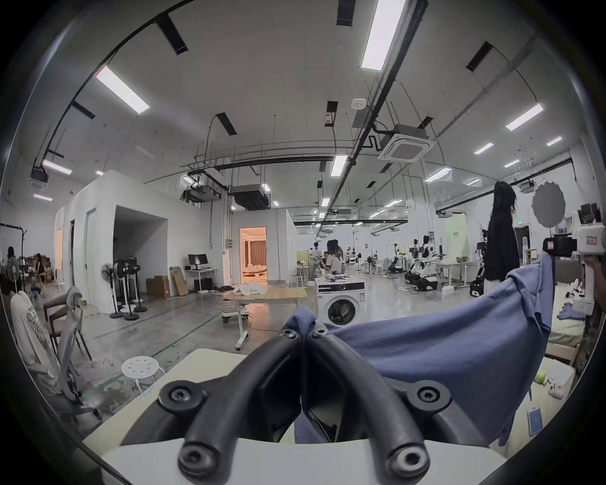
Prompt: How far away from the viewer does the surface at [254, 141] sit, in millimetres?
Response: About 5720 mm.

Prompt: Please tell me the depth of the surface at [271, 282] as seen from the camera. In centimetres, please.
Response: About 692.3 cm.

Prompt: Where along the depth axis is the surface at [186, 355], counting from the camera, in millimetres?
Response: About 1570 mm.

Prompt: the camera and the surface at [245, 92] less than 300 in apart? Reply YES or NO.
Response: YES.

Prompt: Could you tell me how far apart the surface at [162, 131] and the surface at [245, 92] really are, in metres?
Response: About 3.345 m.

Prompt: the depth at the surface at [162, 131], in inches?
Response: About 158.5 in.

